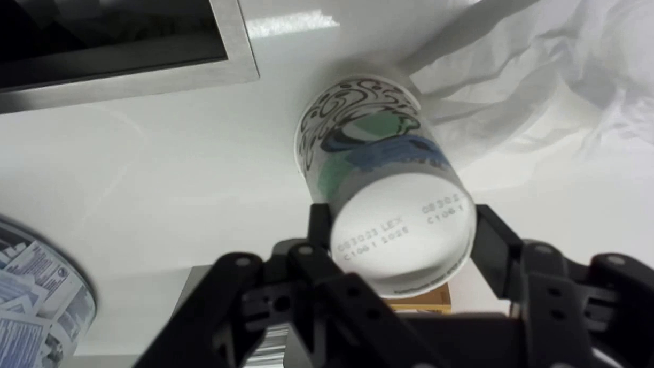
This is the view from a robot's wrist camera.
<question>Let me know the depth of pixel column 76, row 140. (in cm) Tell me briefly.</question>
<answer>31.1 cm or so.</answer>
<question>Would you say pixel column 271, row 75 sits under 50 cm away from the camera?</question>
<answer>yes</answer>
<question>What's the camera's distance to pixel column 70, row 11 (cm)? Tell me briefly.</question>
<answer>38.6 cm or so.</answer>
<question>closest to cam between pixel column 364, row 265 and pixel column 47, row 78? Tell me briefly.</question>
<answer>Pixel column 364, row 265 is the nearer one.</answer>
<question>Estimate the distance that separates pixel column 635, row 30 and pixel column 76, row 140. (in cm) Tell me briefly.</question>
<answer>It comes to 39.0 cm.</answer>
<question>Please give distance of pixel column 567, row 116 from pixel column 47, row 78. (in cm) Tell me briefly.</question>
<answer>~35.8 cm</answer>
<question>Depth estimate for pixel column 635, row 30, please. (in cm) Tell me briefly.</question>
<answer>It's 22.8 cm away.</answer>
